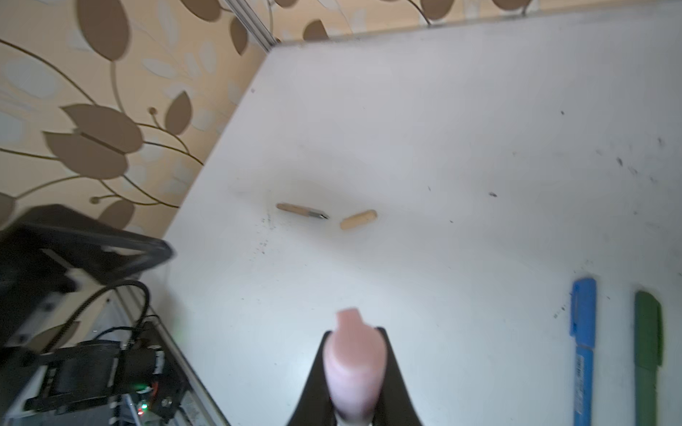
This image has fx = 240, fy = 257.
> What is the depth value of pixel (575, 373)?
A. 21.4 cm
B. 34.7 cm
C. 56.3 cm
A
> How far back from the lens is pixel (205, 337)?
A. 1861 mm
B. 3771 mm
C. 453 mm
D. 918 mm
C
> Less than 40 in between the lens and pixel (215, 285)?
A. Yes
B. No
A
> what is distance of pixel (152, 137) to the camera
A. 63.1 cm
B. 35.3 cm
A
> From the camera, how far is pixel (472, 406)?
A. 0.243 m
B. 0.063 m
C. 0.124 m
A
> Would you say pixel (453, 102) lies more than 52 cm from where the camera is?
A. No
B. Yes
A
